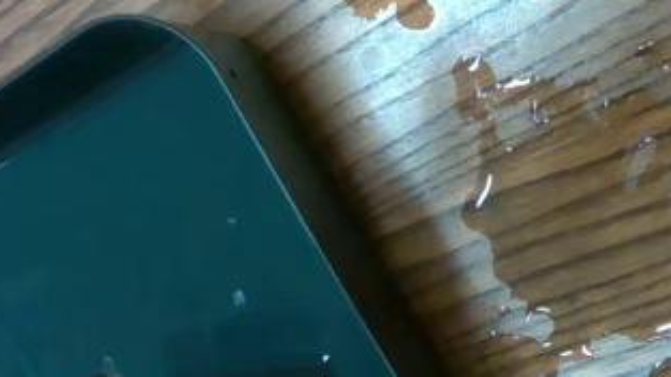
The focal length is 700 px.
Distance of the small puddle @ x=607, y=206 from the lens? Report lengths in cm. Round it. About 19 cm.
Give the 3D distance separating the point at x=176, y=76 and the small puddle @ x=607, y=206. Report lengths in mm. About 130 mm.
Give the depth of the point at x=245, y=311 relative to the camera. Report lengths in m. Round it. About 0.23 m.
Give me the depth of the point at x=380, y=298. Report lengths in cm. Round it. About 20 cm.
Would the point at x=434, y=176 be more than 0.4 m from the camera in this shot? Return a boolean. False
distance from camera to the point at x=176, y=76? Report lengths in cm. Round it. About 21 cm.
